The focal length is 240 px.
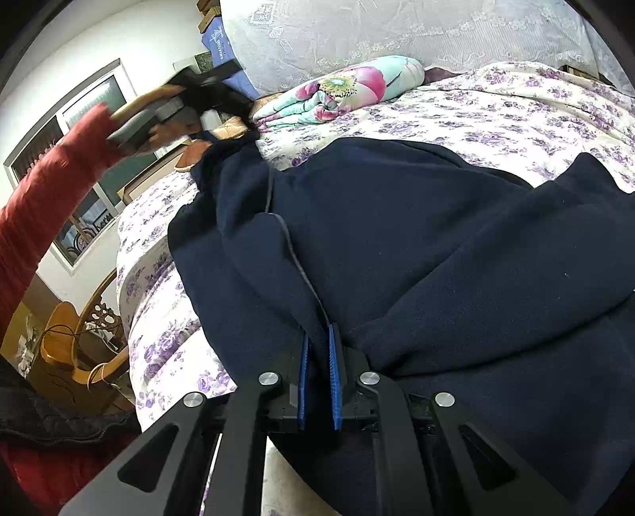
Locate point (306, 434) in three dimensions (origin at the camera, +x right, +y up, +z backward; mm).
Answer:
(-5, -72, -90)

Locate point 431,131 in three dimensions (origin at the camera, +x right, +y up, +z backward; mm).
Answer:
(170, 209, -297)

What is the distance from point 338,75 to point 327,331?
1.928 feet

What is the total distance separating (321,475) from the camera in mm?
78

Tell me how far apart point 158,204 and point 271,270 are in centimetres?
57.3

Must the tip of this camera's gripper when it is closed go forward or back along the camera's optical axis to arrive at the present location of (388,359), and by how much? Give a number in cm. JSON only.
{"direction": "back", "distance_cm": 2.9}

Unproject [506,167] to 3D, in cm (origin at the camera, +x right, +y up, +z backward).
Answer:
(19.0, 10.5, -17.8)

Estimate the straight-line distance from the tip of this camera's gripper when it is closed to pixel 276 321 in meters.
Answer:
0.027

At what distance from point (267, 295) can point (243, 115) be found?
0.274 meters

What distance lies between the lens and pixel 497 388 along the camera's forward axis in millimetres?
82

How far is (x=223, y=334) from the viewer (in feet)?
0.471

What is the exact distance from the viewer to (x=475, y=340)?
0.094 m

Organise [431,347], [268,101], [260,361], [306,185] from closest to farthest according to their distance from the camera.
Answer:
[431,347] → [260,361] → [306,185] → [268,101]

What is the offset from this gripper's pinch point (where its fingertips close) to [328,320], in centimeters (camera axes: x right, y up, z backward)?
(0.4, 1.0, 0.4)

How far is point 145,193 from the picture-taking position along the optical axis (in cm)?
79.9

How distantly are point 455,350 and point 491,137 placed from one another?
0.311 m

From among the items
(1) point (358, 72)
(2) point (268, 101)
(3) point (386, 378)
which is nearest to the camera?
(3) point (386, 378)

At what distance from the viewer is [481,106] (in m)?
0.355

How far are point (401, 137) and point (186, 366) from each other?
38.2cm

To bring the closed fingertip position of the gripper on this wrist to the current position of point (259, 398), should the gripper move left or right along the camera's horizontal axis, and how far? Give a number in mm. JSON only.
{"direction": "left", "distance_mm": 20}

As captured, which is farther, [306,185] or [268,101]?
[268,101]

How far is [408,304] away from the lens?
0.113m

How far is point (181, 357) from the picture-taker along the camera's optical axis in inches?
5.97

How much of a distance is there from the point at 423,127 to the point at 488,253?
1.040 ft

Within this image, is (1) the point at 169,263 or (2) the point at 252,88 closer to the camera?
(1) the point at 169,263

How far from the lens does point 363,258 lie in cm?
14.3
